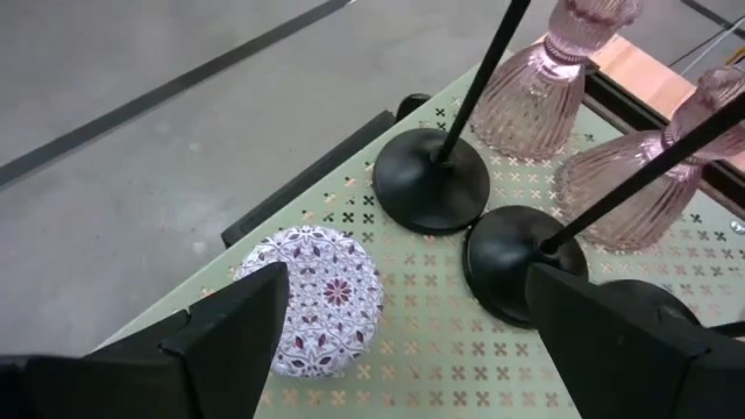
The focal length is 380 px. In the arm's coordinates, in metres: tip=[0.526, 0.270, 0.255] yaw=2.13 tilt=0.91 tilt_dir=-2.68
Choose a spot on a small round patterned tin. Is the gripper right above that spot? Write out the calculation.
Small round patterned tin: pixel (316, 302)
Going straight down, the gripper lands at: (375, 346)
Error right in the image ≈ -0.028 m
Error up in the image ≈ 0.008 m
Image right, in the arm's axes = (cos(yaw), sin(yaw)) = (cos(2.13), sin(2.13)) = (-0.531, 0.848)
Image up, in the arm's axes = (-sin(yaw), cos(yaw)) = (-0.848, -0.531)
Move = error right × image right + error up × image up = -0.028 × (-0.531, 0.848) + 0.008 × (-0.848, -0.531) = (0.008, -0.028) m
Goal = tip + move = (0.526, 0.270) + (0.008, -0.028) = (0.534, 0.242) m
Length of the move = √(0.008² + (-0.028)²) = 0.029 m
Lined up (within 0.02 m)? 0.029 ≥ 0.02, so no
